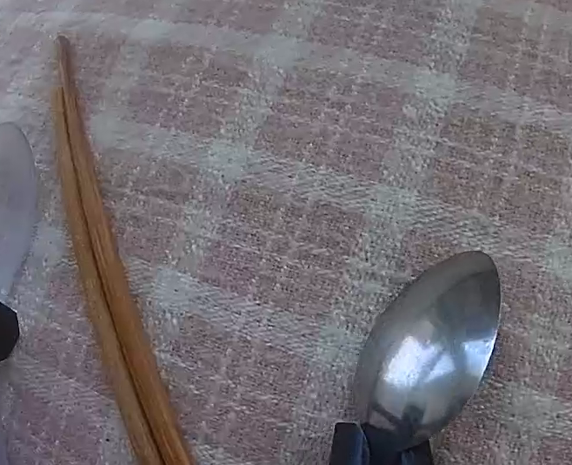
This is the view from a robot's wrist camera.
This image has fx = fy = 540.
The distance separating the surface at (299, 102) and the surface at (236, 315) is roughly 0.063 metres.
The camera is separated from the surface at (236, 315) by 0.138 metres.
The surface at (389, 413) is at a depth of 0.110 metres.
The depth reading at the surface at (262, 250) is 0.142 metres.
